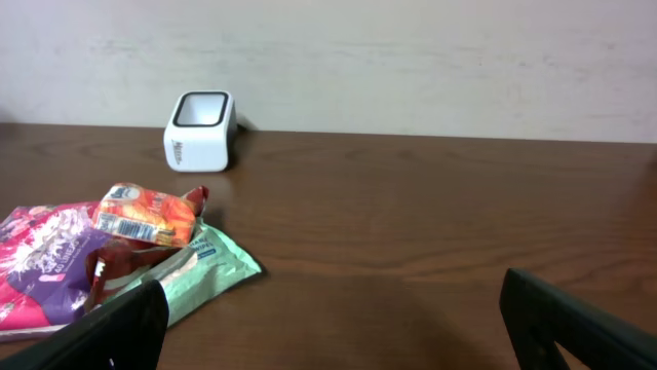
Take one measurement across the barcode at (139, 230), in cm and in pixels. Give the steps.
True size ≈ 2.6 cm
Edge pixels: (118, 226), (152, 234)
Size in the image = sqrt((152 - 118)^2 + (234 - 226)^2) = 35 px
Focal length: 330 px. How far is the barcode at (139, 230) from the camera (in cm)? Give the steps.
Depth = focal length * true size / size in the image = 330 * 2.6 / 35 = 24.5 cm
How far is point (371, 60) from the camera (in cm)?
53.9
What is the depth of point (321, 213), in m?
0.40
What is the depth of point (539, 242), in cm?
35.6
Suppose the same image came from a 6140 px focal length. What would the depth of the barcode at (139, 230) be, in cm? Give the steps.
Depth = focal length * true size / size in the image = 6140 * 2.6 / 35 = 456.1 cm
